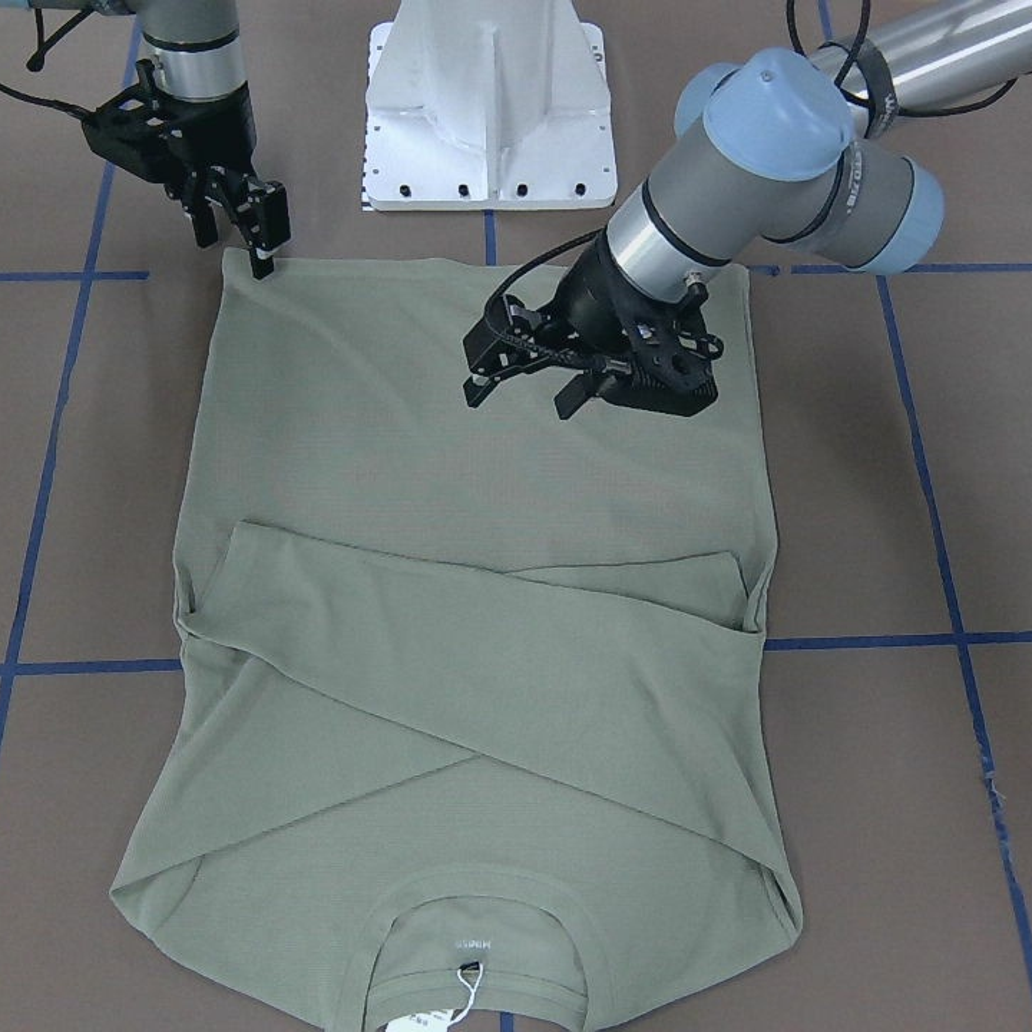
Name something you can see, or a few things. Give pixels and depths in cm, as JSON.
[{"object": "white shirt price tag", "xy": [427, 1019], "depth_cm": 71.6}]
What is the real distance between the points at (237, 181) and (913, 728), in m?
0.745
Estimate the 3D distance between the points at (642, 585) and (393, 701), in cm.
23.2
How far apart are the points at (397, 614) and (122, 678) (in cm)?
22.9
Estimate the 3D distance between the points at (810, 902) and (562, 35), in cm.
82.7
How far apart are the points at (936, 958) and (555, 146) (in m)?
0.845
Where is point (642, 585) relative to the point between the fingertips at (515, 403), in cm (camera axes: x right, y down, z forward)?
10.7, 14.9, 7.2
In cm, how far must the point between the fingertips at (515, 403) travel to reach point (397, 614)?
20.5
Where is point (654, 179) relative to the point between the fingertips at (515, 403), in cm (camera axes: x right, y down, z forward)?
9.4, -11.7, -17.3
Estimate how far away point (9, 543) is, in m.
0.853
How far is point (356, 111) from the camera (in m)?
1.075
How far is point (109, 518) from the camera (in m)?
0.875
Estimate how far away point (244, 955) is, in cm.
72.5
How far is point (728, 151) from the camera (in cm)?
55.9
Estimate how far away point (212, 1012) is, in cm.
71.3
